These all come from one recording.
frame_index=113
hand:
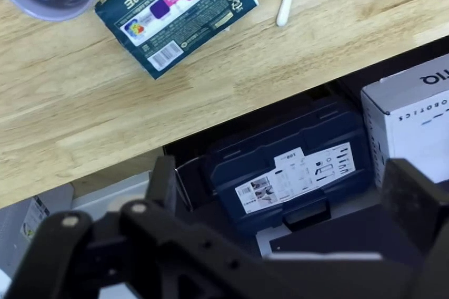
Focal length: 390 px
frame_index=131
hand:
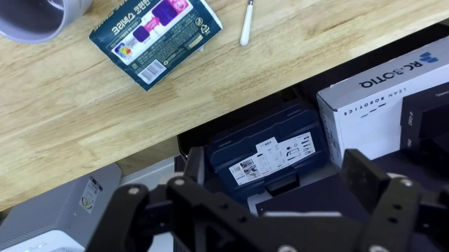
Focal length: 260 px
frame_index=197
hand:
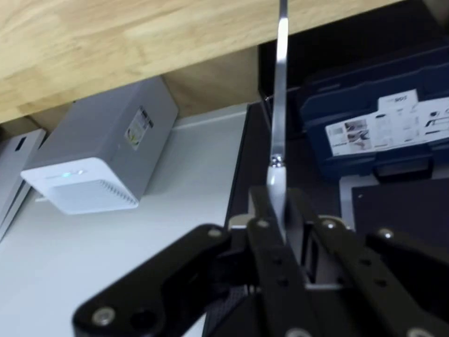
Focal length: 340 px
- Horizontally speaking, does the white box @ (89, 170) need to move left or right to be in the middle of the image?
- Right.
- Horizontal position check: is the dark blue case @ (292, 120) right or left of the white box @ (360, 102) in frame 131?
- Left.
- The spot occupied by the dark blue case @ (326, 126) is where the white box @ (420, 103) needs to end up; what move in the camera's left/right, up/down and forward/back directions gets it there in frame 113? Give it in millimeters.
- Left: 156 millimetres; down: 44 millimetres; forward: 99 millimetres.
